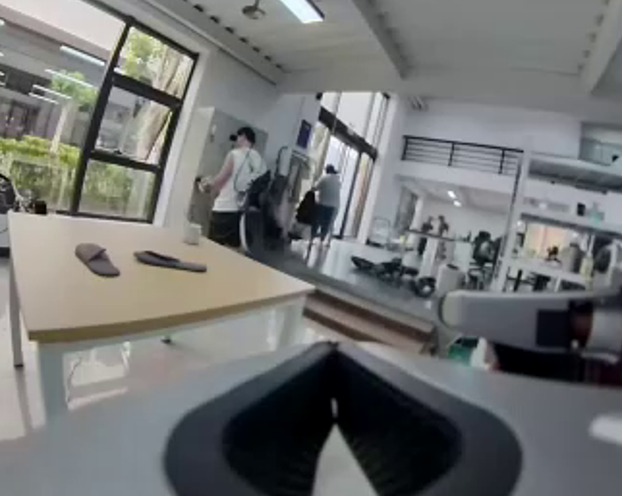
Which is further into the scene, the point at 300,163 or the point at 377,317? point at 300,163
Is the point at 116,184 less than 1 m from the camera? Answer yes or no. No
closer to camera: the point at 288,16 or the point at 524,41? point at 524,41
What's the z-distance of the point at 172,87 from the camera in m? Number only. 2.87
Where along the depth axis is the point at 163,350, counting from the camera in m? Number only. 1.64
